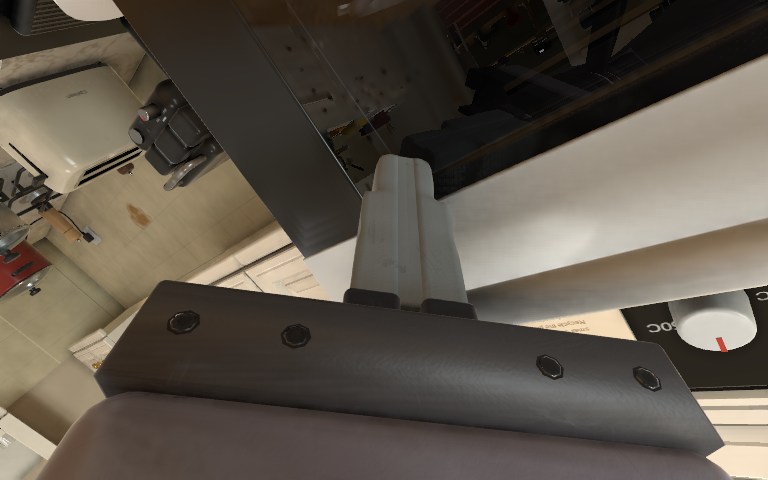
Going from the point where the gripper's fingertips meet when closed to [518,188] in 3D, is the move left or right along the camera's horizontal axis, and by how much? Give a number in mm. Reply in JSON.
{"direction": "right", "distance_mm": 42}

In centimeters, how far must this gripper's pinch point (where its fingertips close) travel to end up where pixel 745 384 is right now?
21.5

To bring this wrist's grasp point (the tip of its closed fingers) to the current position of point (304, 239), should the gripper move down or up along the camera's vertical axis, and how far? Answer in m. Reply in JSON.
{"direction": "down", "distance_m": 0.021}

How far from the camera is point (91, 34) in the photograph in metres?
0.610

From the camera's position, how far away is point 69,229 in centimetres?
158.4

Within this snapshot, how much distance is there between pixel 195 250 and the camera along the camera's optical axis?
1.470 meters

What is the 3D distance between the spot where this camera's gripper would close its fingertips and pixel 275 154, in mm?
66

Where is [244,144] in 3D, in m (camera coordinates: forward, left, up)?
(0.184, 0.068, 0.047)

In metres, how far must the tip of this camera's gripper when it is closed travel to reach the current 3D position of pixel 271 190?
0.076

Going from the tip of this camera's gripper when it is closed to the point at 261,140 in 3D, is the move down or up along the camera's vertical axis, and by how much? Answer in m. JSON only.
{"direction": "up", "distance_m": 0.026}

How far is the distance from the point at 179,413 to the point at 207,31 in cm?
16.3

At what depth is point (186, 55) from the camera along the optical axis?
171 mm

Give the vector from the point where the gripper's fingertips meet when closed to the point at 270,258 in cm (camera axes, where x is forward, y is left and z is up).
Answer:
(59.2, 23.0, -5.8)

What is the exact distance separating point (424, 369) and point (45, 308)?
253.5cm

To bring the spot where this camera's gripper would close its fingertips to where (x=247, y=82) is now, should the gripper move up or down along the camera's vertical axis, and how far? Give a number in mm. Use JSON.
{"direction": "up", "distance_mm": 47}

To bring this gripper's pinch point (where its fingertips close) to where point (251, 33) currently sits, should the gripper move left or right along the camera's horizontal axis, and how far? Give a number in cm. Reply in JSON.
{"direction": "left", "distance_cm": 5.9}

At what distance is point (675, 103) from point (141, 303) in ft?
7.055

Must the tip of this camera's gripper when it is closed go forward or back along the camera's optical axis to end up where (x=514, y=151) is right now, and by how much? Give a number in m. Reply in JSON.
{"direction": "back", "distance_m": 0.022}

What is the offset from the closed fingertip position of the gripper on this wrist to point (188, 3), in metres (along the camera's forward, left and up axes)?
(0.004, 0.087, 0.077)

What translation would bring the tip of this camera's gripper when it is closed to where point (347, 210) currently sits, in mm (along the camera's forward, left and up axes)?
(25, 23, -7)
